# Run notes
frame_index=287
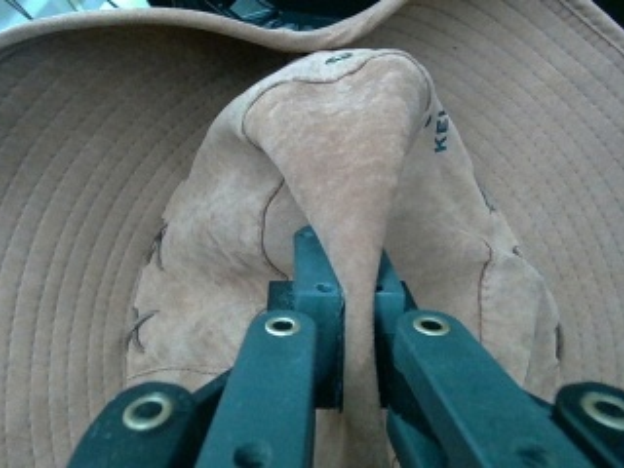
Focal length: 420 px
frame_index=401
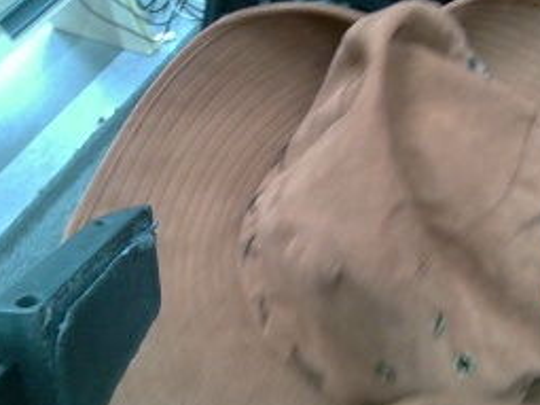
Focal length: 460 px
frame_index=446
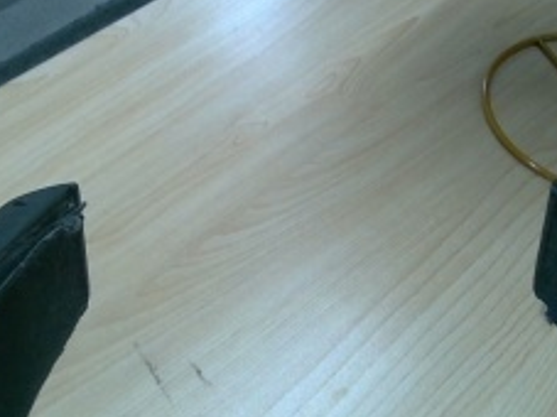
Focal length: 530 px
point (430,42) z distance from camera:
0.420 m
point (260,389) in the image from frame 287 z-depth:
0.059 m
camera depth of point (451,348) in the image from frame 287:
0.069 m
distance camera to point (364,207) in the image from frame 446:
0.344 m
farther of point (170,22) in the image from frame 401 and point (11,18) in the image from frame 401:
point (170,22) in the image from frame 401
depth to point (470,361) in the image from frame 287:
0.065 m
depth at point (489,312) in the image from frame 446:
0.305 m
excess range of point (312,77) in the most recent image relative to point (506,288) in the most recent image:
0.095 m
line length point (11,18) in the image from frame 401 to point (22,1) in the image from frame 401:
0.052 m
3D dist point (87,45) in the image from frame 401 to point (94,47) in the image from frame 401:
0.039 m
